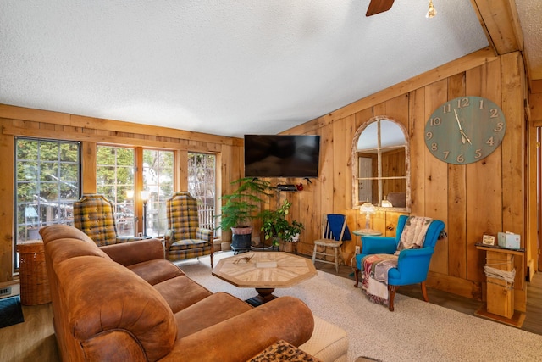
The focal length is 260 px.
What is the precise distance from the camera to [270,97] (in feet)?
12.0

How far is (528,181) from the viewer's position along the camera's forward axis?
11.7ft

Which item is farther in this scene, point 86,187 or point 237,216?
point 237,216

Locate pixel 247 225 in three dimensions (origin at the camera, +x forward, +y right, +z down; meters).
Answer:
(5.50, -0.49, 0.93)

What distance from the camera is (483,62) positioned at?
297 centimetres

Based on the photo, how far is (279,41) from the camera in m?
2.47

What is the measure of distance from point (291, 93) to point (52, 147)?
133 inches

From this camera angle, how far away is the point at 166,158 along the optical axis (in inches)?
185

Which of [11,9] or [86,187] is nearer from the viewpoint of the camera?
[11,9]

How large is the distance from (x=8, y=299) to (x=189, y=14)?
365cm

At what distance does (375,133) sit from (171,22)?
3095 millimetres

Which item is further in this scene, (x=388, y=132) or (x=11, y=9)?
(x=388, y=132)

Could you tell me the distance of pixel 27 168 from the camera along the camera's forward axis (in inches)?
135

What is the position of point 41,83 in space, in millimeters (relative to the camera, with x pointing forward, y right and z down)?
(2740, -2409, -1020)

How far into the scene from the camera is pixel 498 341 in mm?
2166

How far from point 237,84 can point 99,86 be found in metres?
1.54

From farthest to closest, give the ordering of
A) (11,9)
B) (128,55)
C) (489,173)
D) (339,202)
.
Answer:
(339,202), (489,173), (128,55), (11,9)

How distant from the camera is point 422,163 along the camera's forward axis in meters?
3.48

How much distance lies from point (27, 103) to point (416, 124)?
4.93 m

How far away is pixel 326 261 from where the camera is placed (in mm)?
4066

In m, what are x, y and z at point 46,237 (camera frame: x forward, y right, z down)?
(1.83, -1.57, 0.40)

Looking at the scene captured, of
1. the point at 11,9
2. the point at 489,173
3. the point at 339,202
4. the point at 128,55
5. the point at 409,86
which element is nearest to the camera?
the point at 11,9

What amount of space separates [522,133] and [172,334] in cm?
371
